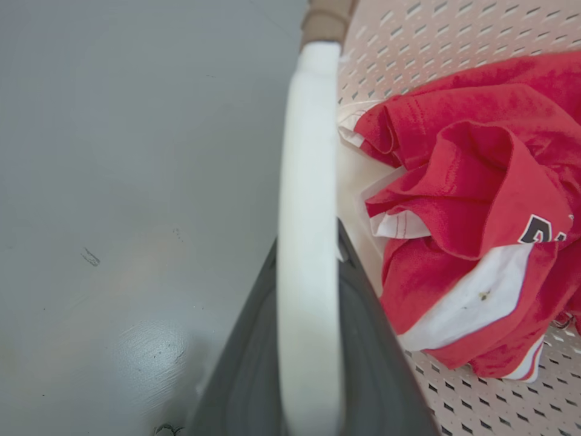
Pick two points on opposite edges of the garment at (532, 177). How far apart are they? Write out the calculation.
True span ≈ 14.1 cm
Edges: (512, 59), (557, 315)
Apparent span = √((557 − 512)² + (315 − 59)²) = 260 px
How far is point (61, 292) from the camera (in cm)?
18.9
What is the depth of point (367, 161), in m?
0.172
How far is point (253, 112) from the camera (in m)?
0.214
